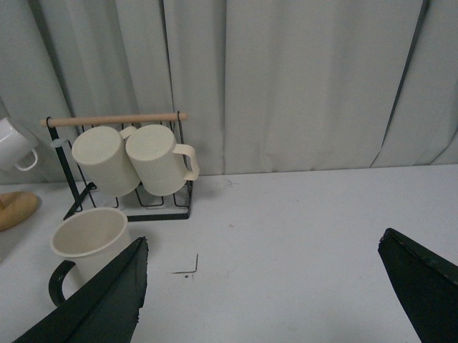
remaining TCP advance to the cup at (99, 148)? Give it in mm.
roughly 307 millimeters

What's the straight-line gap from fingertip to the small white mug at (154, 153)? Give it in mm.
roughly 342 millimeters

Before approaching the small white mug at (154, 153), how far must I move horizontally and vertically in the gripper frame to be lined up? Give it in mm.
left 118 millimeters, down 112 millimeters

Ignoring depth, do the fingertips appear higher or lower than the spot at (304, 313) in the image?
higher

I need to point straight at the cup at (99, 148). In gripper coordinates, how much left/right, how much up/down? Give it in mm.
left 202 millimeters, down 106 millimeters

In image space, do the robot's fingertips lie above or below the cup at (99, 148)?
below

